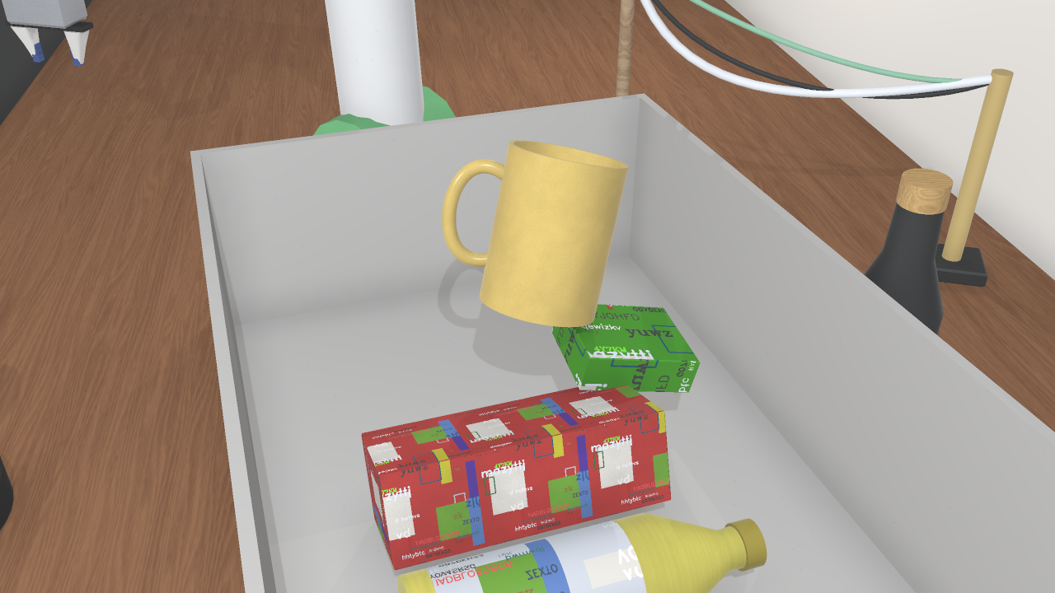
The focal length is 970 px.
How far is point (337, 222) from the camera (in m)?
0.849
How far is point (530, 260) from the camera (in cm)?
64.8
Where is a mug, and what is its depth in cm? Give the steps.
Pixel: (544, 231)
Endpoints: (442, 210), (610, 248)
Size in pixels = √((610 − 442)² + (248 − 210)²) = 172 px
True size ≈ 11.9 cm
Depth = focal length × true size ÷ size in pixels = 970 × 11.9 ÷ 172 = 67.1 cm
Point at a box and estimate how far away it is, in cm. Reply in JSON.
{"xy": [514, 470], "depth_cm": 61.2}
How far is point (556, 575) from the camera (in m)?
0.544
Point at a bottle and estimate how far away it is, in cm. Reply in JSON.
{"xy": [604, 560], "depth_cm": 55.3}
